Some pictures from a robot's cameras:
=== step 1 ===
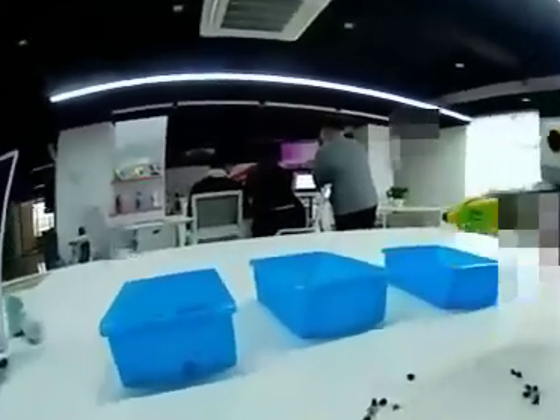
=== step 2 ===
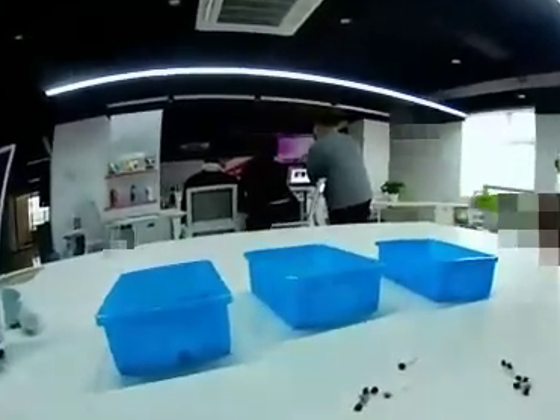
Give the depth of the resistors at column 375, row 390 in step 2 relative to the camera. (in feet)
about 0.6 ft
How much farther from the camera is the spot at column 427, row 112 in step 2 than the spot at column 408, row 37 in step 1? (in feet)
6.9 ft
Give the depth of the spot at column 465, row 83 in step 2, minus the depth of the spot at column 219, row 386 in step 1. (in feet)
11.4 ft
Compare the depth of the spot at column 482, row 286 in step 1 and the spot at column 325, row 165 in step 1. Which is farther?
the spot at column 325, row 165 in step 1
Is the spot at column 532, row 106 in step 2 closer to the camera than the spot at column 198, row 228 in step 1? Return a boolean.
false
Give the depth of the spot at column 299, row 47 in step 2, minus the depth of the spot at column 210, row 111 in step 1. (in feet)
-5.5 ft
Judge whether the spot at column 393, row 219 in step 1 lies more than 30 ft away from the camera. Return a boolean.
false
